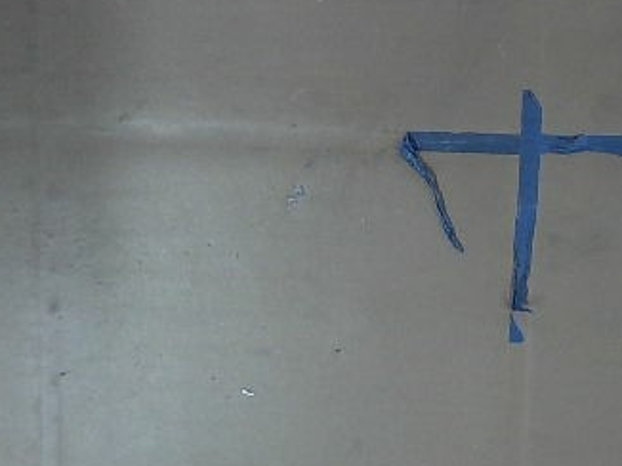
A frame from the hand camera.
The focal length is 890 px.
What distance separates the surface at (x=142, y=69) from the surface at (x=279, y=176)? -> 9 centimetres.
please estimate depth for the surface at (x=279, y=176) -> 46 centimetres.
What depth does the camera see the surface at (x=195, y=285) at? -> 47 centimetres.
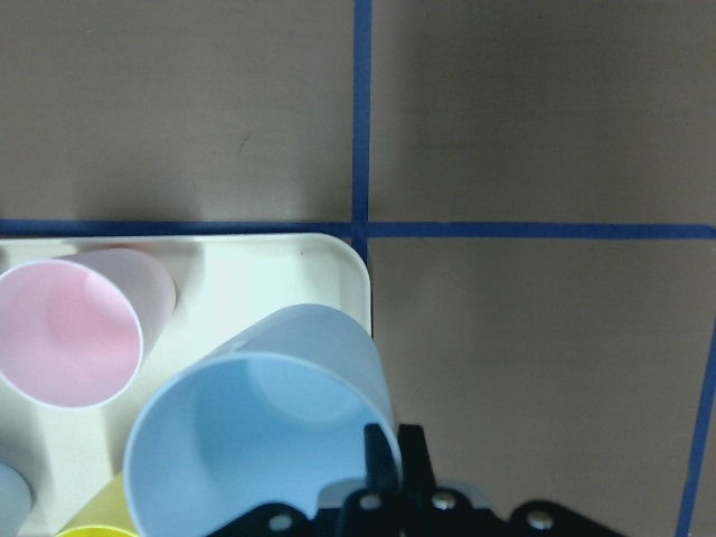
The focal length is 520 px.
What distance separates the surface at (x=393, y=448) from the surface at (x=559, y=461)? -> 27 centimetres.
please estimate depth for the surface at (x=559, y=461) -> 36 centimetres.
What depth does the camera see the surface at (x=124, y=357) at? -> 30 centimetres.
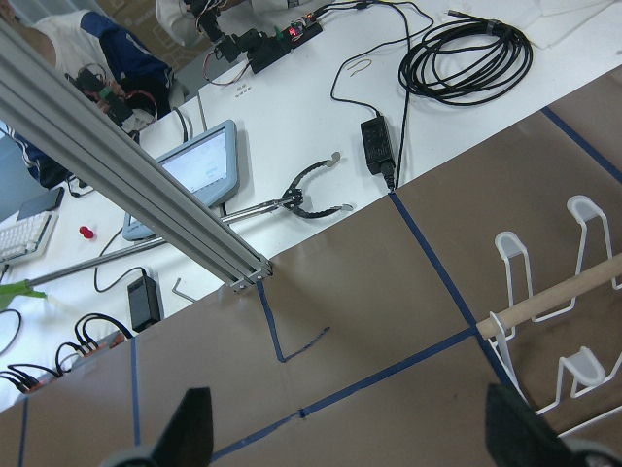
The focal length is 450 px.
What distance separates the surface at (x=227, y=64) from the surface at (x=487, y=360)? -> 103 centimetres.
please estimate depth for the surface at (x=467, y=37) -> 86 centimetres.
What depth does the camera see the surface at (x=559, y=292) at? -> 33 centimetres.
